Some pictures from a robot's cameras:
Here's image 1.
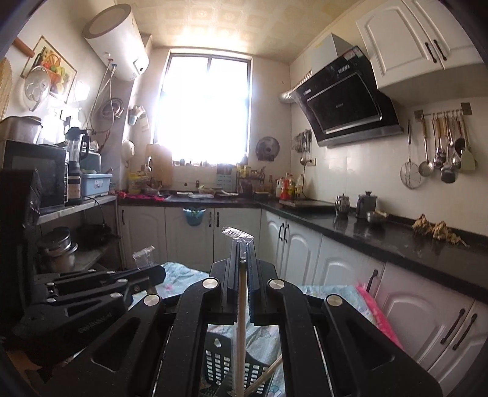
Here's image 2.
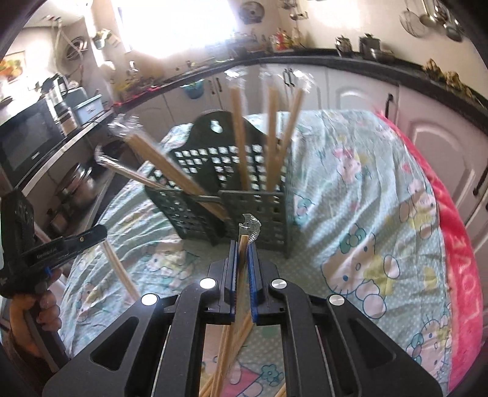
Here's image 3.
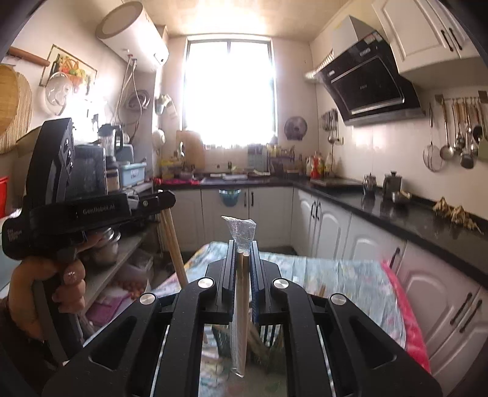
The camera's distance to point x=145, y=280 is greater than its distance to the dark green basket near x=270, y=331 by 0.75 metres.
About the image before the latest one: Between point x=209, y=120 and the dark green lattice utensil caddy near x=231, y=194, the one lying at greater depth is point x=209, y=120.
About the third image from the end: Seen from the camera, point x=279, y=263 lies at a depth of 1.29 metres.
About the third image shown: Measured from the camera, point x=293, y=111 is 2.02 metres away.
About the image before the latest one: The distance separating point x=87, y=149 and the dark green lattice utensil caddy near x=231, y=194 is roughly 1.72 metres.
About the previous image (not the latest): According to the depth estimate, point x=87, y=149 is 1.17 metres from the camera.
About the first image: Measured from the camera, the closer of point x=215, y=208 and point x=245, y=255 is point x=245, y=255.
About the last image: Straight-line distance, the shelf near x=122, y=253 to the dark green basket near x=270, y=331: 1.03 metres.
